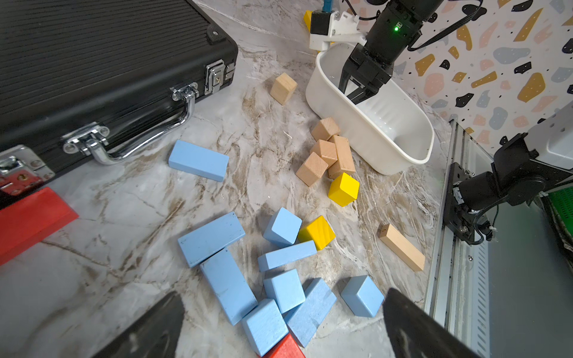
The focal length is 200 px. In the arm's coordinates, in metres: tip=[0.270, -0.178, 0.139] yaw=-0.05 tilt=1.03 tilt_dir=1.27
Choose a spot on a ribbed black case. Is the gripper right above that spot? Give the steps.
Ribbed black case: at (94, 60)
Spot straight below the gripper: (237, 303)
Error right in the image ~ -0.155 m
Error up in the image ~ 0.175 m
Image right, in the arm's axes = (cos(yaw), sin(yaw)) = (cos(-0.05), sin(-0.05)) = (0.999, -0.050)
Image up, in the arm's axes = (-sin(yaw), cos(yaw)) = (0.050, 0.999)
Move = error right * image right + error up * image up = -0.155 * (0.999, -0.050) + 0.175 * (0.050, 0.999) = (-0.146, 0.183) m
New position = tip + move = (0.270, -0.178) + (-0.146, 0.183) = (0.124, 0.005) m
Length of the move = sqrt((-0.146)**2 + 0.183**2) = 0.234 m
Lined up (within 0.02 m)? 0.234 >= 0.02, so no
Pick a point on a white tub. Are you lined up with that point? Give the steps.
White tub: at (377, 140)
Spot straight below the gripper: (237, 303)
Error right in the image ~ 0.191 m
Error up in the image ~ 0.212 m
Image right, in the arm's axes = (cos(yaw), sin(yaw)) = (cos(-0.05), sin(-0.05)) = (0.999, -0.050)
Image up, in the arm's axes = (-sin(yaw), cos(yaw)) = (0.050, 0.999)
Move = error right * image right + error up * image up = 0.191 * (0.999, -0.050) + 0.212 * (0.050, 0.999) = (0.201, 0.202) m
New position = tip + move = (0.270, -0.178) + (0.201, 0.202) = (0.471, 0.024) m
Length of the move = sqrt(0.201**2 + 0.202**2) = 0.285 m
Lined up (within 0.02 m)? 0.285 >= 0.02, so no
